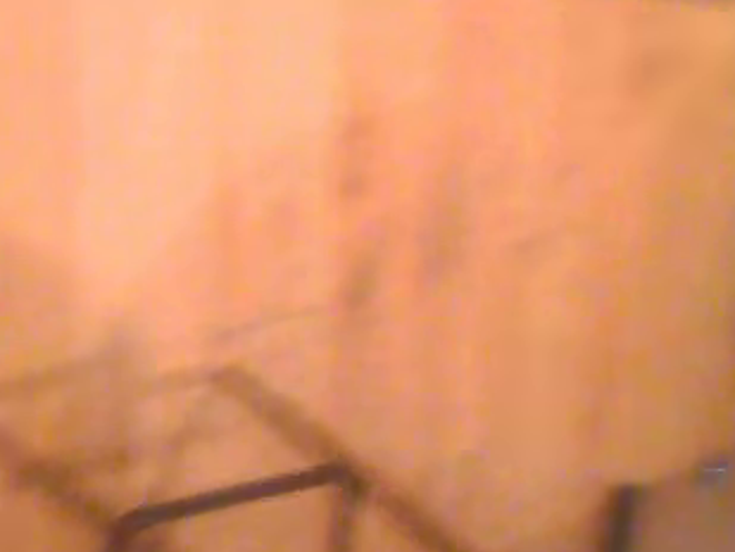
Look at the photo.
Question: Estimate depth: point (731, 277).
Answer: about 68.3 cm

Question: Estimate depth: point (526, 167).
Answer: about 52.0 cm

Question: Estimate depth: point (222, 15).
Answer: about 38.0 cm

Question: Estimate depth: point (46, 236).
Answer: about 35.9 cm

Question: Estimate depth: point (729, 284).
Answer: about 68.3 cm

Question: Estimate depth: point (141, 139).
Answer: about 37.3 cm

